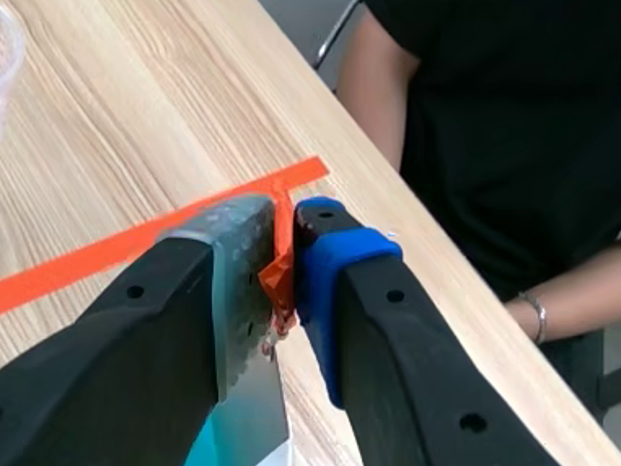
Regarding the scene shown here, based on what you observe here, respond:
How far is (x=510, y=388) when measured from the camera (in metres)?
0.493

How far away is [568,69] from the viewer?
0.598 meters

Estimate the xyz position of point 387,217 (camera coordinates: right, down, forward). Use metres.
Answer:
(0.065, -0.013, 0.535)

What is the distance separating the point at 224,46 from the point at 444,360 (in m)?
0.530

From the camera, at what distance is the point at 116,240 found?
430 mm

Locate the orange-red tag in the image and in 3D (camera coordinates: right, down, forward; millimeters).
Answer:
(279, 292), at (-6, 11, 120)

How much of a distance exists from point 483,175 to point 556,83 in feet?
0.393

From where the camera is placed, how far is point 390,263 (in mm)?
100

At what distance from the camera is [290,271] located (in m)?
0.122

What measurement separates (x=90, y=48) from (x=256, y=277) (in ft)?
1.457

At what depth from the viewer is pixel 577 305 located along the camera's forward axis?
695mm

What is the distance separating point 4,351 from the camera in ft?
1.210

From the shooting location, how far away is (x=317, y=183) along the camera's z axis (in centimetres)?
52.4

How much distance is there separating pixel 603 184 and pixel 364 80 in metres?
0.275

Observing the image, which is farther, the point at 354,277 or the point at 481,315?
the point at 481,315

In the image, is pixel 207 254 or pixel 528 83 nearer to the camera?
pixel 207 254

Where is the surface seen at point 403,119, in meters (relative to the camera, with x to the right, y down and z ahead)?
(0.103, -0.126, 0.700)

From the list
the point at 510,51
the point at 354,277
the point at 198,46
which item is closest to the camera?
the point at 354,277
